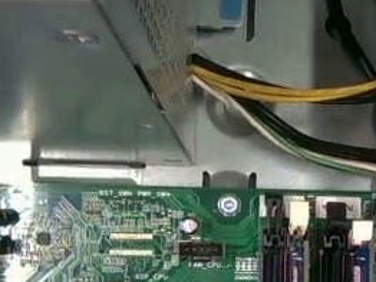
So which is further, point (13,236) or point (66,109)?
point (13,236)
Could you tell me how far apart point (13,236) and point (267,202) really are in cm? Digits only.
9.0
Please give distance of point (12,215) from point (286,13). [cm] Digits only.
12.6
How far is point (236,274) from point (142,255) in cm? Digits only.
3.4
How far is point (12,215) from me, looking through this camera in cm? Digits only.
20.9
